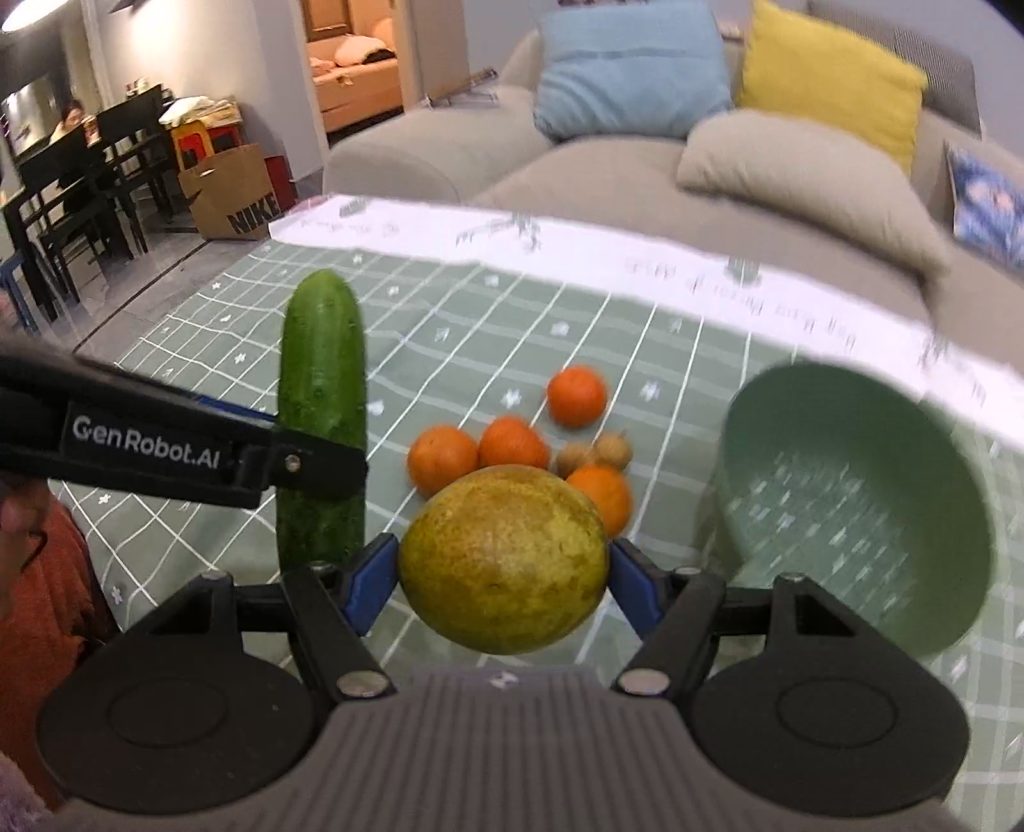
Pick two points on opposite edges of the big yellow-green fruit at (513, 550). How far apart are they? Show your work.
Physical size ≈ 5.2 cm
Opposite edges: (453, 641), (561, 479)
Size in pixels = √((561 − 453)² + (641 − 479)²) = 195 px
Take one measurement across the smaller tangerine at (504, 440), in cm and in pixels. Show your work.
Physical size ≈ 3.8 cm
Opposite edges: (481, 439), (544, 442)
Size in pixels = √((544 − 481)² + (442 − 439)²) = 63 px
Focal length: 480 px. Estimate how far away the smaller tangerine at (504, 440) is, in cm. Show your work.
Depth = focal length × physical size ÷ size in pixels = 480 × 3.8 ÷ 63 = 29.0 cm
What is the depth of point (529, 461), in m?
0.28
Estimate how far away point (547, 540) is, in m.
0.12
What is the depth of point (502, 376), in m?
0.38
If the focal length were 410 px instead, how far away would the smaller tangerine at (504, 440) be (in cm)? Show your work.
Depth = focal length × physical size ÷ size in pixels = 410 × 3.8 ÷ 63 = 24.7 cm
